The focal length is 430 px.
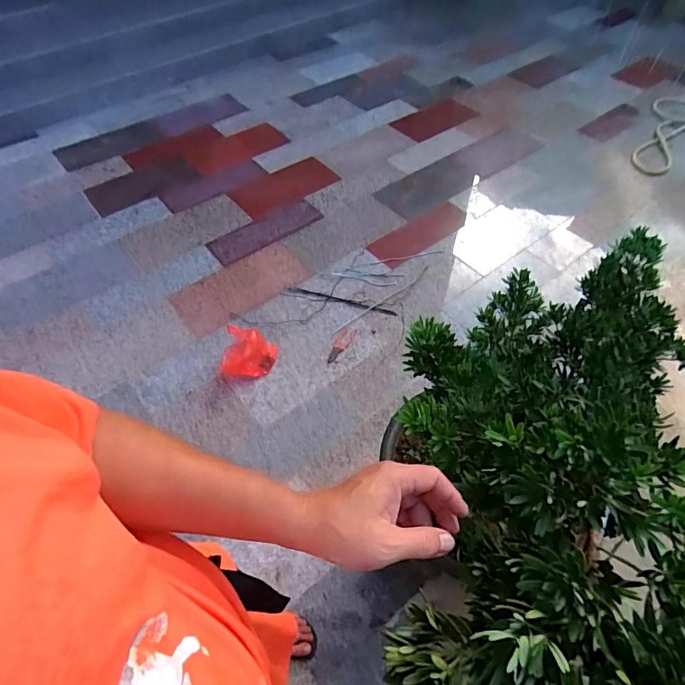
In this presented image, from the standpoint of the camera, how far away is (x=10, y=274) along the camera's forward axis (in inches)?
72.55

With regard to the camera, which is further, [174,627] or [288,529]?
[288,529]

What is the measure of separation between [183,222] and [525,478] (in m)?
2.092

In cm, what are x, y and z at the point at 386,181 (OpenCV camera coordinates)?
(24.4, -88.5, 235.0)

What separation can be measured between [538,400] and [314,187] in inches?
80.46

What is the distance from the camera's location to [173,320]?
1762 millimetres

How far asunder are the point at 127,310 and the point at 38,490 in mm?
1764

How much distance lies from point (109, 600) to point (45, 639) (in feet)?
0.140

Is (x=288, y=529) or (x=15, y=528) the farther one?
(x=288, y=529)

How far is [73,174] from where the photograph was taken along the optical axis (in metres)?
2.299

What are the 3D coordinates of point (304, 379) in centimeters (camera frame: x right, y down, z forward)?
(-14.6, 14.3, 163.9)

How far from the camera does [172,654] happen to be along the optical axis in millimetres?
259

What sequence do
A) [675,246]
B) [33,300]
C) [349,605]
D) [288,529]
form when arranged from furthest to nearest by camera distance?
[675,246], [33,300], [349,605], [288,529]

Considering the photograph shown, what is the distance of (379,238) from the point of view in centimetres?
207.0

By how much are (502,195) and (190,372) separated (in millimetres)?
1951

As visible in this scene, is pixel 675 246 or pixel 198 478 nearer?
pixel 198 478

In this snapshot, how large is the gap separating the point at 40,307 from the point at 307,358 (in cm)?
116.6

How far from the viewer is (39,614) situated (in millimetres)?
179

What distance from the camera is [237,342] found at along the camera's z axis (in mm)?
1668

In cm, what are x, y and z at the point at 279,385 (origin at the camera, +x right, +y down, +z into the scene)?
(-23.5, 16.2, 160.9)

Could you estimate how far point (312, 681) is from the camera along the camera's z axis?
1.109 metres

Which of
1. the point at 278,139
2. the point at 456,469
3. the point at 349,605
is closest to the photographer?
the point at 456,469

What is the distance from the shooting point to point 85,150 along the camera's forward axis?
2.368 metres
